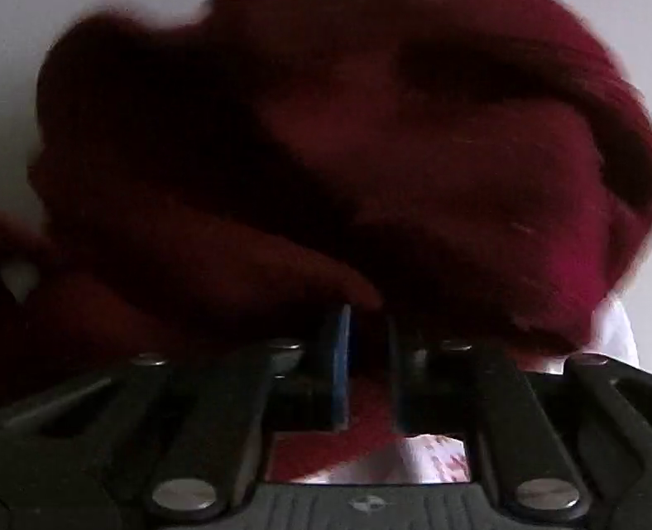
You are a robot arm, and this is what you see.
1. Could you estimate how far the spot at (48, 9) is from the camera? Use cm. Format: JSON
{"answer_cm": 31.2}
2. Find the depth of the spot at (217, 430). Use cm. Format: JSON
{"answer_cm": 7.4}
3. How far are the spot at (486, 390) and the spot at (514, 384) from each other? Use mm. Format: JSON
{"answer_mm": 4}
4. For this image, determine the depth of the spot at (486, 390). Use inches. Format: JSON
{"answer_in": 3.3}
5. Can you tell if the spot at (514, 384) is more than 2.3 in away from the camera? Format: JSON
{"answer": true}
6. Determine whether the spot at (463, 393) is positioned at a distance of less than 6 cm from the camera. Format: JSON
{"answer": false}
